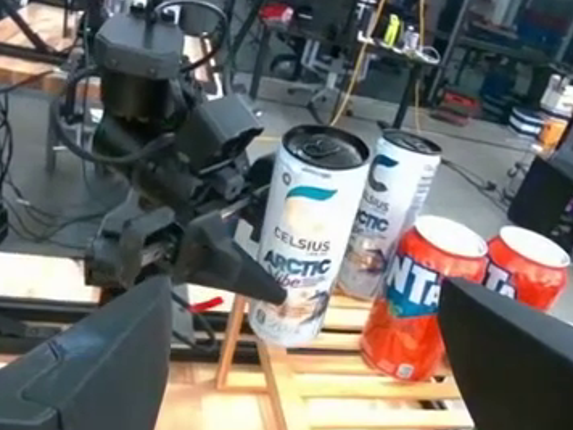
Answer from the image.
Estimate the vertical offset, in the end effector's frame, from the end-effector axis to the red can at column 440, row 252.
down by 9.6 cm

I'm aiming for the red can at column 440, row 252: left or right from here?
right

